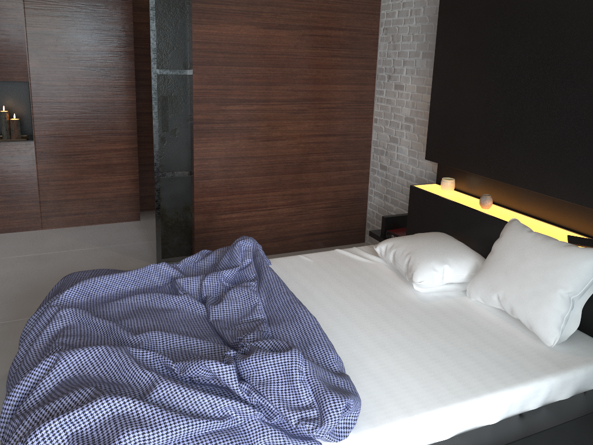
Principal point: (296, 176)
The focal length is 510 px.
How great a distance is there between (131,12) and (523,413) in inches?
163

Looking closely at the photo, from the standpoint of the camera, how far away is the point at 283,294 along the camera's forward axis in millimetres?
2095

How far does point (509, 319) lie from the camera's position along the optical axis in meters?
2.33

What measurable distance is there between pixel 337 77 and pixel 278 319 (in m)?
2.48

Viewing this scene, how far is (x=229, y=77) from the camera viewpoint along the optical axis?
370 centimetres

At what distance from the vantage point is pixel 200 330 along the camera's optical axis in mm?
2001

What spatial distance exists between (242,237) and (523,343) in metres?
1.34

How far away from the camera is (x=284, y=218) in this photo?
4.13m

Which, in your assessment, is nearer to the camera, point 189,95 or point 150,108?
point 189,95

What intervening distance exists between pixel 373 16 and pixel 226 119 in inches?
56.8

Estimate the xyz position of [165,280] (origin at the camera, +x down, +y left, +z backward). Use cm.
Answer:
(49, 62, -243)

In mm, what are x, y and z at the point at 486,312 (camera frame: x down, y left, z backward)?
(631, -889, -2390)

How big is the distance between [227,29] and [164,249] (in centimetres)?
169

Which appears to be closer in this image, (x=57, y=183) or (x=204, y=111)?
(x=204, y=111)

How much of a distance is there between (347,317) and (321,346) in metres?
0.51

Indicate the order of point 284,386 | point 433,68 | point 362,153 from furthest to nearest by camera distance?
point 362,153
point 433,68
point 284,386

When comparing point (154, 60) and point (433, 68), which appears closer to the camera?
point (433, 68)

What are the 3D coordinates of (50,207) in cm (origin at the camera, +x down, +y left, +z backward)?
(27, 218, -454)

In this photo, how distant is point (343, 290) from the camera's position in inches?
101

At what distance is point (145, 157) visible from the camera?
5076mm

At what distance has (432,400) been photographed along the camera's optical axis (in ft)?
5.73

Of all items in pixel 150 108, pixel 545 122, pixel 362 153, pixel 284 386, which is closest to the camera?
pixel 284 386

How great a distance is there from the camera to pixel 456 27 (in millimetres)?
3058
